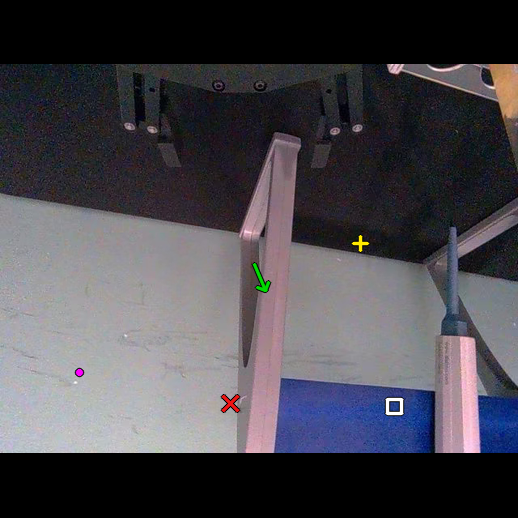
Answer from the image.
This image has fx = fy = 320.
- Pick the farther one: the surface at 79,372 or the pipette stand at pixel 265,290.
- the surface at 79,372
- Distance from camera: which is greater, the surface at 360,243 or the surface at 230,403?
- the surface at 360,243
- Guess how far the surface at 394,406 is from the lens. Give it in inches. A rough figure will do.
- 10 in
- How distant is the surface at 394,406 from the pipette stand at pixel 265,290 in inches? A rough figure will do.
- 5 in
